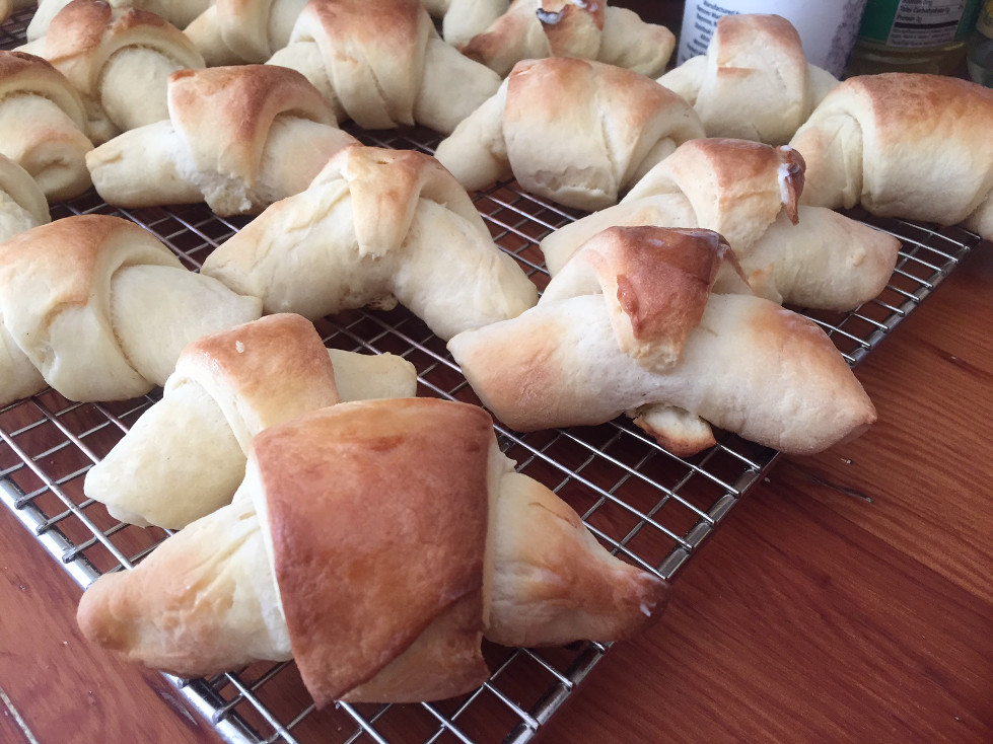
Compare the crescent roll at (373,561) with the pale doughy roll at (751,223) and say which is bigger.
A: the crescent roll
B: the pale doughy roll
A
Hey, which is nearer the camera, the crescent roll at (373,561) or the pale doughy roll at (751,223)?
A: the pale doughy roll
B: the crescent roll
B
